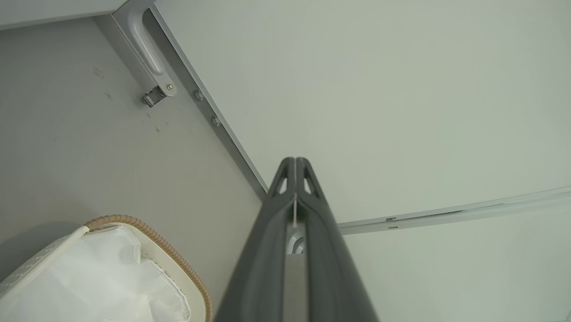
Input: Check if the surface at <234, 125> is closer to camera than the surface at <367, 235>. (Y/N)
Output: Y
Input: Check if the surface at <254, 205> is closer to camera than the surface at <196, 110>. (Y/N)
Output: N
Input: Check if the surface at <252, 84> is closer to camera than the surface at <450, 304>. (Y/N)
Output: Y
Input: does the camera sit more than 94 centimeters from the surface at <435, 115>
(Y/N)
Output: N
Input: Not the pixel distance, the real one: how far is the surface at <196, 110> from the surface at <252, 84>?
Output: approx. 22 centimeters
